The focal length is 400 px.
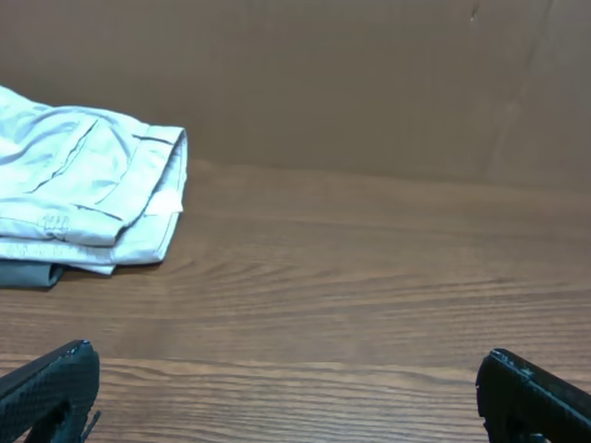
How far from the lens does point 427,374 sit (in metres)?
0.306

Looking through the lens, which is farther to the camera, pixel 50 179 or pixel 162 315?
pixel 50 179

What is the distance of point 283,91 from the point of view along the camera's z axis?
1.825 feet

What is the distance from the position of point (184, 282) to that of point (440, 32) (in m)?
0.451

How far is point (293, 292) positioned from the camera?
37.1 centimetres

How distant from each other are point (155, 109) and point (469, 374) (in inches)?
19.55

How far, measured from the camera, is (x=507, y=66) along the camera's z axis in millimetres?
556

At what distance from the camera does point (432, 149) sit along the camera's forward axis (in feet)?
2.021

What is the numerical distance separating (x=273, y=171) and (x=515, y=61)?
36.9cm

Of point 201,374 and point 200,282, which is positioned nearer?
point 201,374

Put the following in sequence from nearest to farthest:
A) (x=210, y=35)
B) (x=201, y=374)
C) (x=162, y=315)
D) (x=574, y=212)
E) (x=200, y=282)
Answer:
1. (x=201, y=374)
2. (x=162, y=315)
3. (x=200, y=282)
4. (x=210, y=35)
5. (x=574, y=212)

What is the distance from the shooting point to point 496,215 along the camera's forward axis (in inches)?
21.76

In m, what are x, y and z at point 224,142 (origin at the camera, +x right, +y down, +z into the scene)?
(-0.105, -0.116, 0.591)

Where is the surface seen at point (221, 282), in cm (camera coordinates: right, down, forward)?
(-6.8, 5.6, 37.2)

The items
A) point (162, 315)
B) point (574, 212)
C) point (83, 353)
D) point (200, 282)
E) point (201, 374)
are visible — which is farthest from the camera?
point (574, 212)

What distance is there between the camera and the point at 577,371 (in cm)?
32.5

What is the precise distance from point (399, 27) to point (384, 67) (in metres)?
0.051

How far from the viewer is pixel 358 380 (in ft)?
0.966

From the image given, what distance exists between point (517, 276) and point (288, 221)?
258mm

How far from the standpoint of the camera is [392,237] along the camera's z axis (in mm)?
474

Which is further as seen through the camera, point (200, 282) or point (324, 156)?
point (324, 156)

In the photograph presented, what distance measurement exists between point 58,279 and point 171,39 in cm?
33.4

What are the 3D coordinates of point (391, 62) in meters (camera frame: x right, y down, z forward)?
(0.130, -0.215, 0.545)
